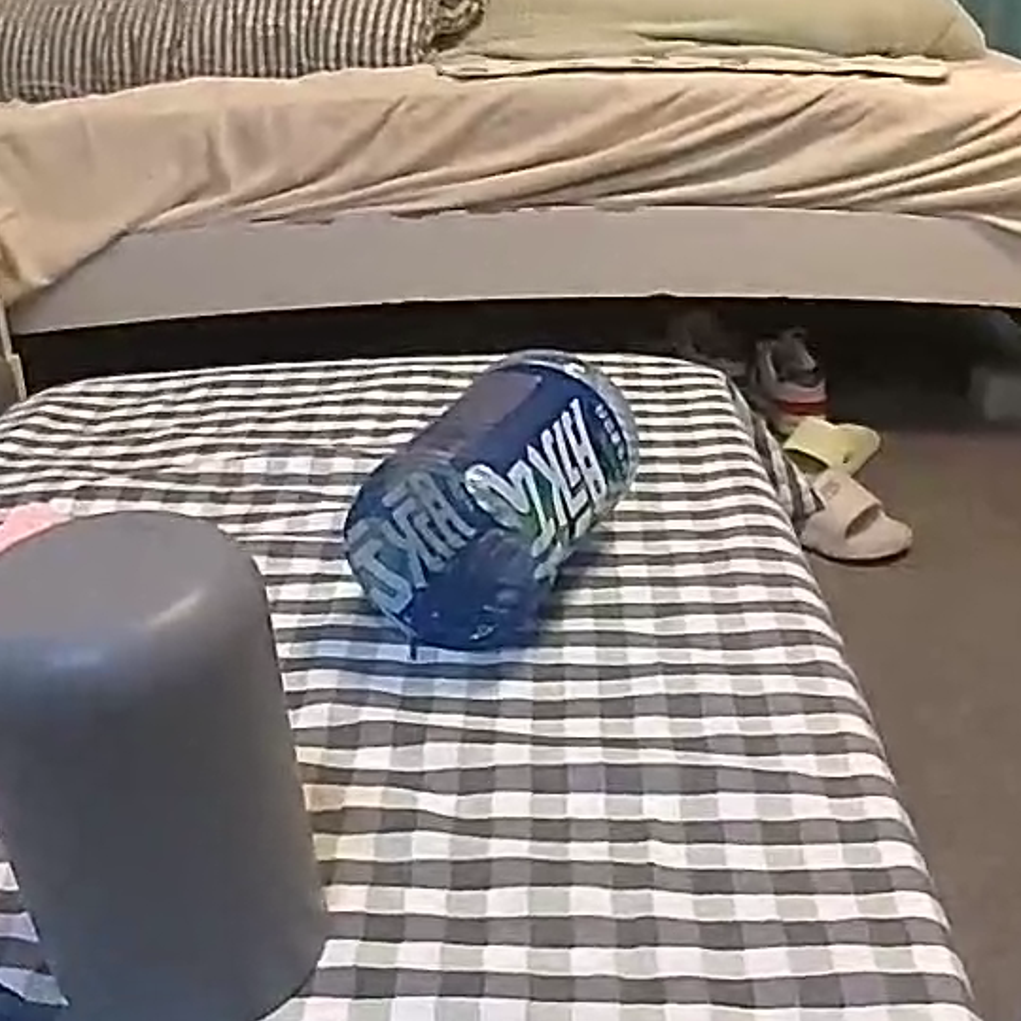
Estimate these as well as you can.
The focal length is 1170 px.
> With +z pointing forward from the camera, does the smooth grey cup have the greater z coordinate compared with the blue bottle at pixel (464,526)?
No.
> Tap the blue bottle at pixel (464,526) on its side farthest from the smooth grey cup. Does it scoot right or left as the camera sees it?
Left.
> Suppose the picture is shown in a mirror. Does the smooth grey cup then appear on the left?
No.
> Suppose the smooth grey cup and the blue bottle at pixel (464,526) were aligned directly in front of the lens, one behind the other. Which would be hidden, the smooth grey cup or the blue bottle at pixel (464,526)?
The blue bottle.
